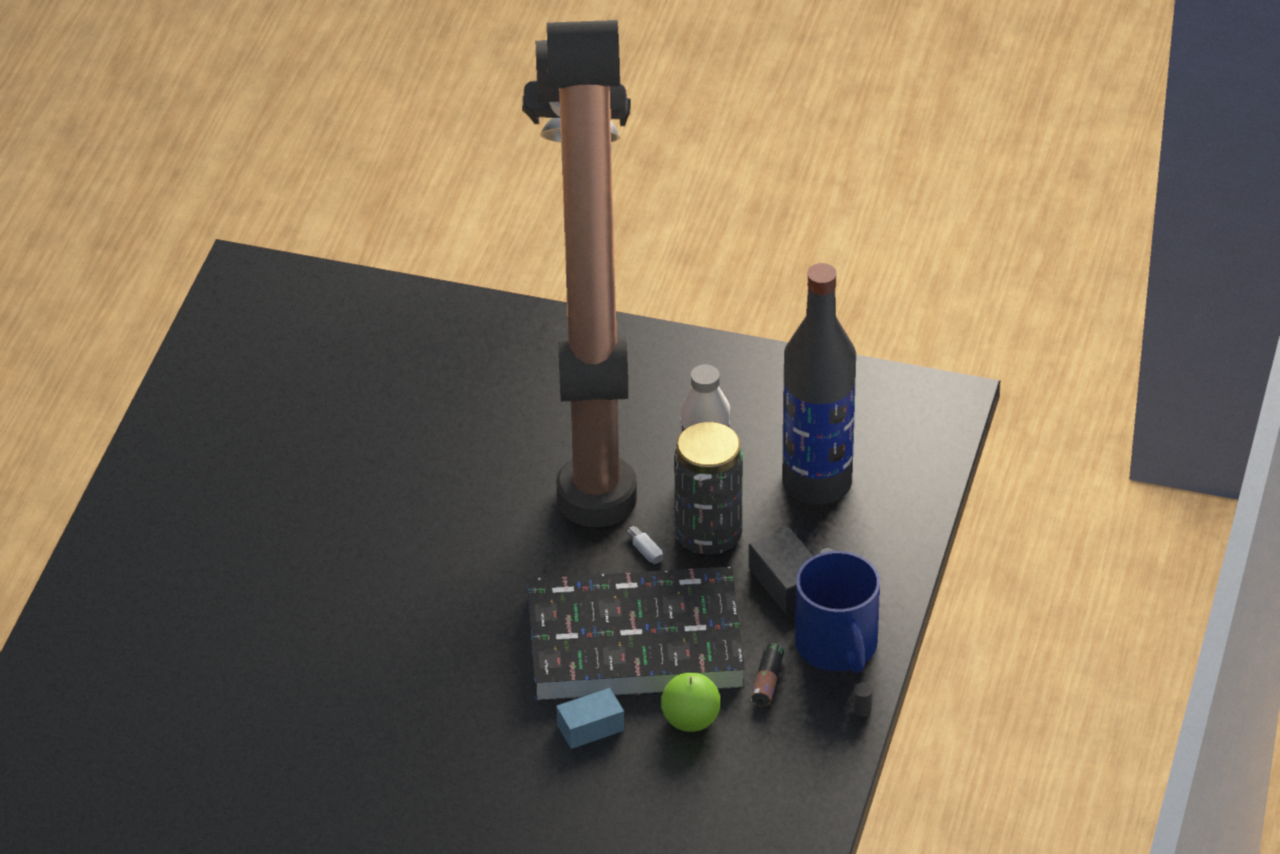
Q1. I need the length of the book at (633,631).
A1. 0.21m

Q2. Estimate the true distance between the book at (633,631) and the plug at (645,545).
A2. 0.14m

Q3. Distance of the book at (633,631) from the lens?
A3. 4.41m

